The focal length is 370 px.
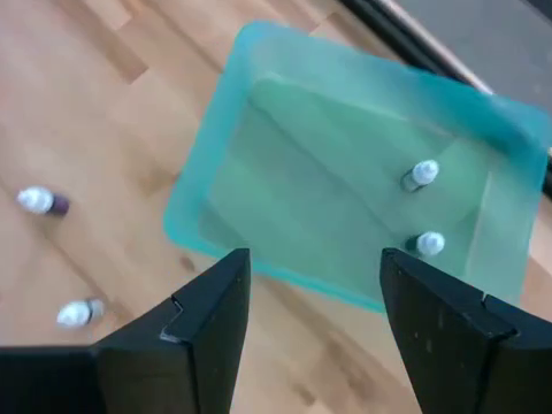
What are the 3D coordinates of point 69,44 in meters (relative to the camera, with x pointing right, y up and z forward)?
(-0.198, 0.156, 0.362)

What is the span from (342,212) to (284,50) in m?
0.148

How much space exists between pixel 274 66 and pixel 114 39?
0.158 m

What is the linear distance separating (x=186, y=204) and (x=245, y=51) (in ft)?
0.429

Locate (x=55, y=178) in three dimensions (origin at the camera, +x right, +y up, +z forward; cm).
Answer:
(-19.6, 2.5, 33.8)

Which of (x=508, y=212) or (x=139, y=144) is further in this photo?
(x=139, y=144)

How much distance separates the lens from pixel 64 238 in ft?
1.077

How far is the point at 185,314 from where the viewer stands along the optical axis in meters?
0.067

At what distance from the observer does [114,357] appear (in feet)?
0.117

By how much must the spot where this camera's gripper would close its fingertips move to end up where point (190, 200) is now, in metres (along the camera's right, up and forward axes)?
(-0.082, 0.023, 0.192)

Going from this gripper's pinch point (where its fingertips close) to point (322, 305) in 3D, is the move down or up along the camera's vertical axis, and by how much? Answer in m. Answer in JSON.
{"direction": "down", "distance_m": 0.066}

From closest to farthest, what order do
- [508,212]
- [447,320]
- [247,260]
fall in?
[447,320] → [247,260] → [508,212]

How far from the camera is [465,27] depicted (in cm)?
131.0

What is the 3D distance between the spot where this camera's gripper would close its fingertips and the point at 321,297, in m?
0.220

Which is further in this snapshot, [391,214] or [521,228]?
[391,214]

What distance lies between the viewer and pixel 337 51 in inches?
11.48

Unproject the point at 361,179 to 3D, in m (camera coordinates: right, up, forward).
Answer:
(0.078, 0.024, 0.337)

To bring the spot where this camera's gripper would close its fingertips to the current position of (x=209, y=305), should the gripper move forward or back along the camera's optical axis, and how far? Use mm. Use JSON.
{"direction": "back", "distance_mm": 38}

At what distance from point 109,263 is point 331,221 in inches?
7.67

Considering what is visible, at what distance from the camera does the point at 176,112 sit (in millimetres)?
350

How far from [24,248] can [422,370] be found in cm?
34.8

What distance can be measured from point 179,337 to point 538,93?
5.171 feet

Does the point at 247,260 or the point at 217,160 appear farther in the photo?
the point at 217,160

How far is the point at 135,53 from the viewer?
14.21 inches

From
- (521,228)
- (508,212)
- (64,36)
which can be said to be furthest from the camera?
(64,36)

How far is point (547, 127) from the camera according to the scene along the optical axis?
278mm

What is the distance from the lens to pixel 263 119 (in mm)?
348
